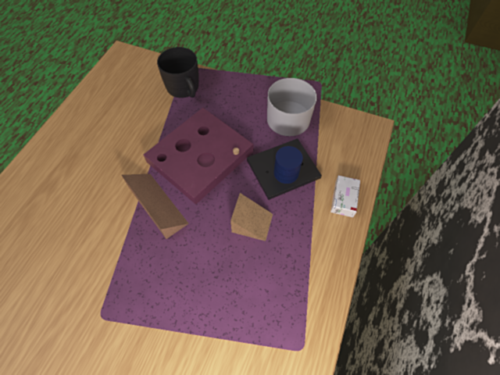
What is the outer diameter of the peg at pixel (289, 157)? 50 mm
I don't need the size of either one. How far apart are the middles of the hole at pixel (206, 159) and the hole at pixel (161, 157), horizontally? 87 mm
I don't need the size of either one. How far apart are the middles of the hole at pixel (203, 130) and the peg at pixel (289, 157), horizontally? 191 mm
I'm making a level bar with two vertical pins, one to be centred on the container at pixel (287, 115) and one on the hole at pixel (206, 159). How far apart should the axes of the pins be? 214 mm
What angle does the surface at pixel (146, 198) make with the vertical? 47°
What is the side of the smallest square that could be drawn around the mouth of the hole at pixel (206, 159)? 34 mm
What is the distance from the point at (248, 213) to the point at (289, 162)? 121 mm
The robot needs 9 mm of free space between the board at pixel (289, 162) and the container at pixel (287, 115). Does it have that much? yes
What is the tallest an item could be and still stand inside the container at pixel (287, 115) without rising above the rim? 66 mm
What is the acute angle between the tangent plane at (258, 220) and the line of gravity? 51°
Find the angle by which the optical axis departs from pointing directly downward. 29°
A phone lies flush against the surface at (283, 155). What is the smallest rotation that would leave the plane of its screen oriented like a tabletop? 0°
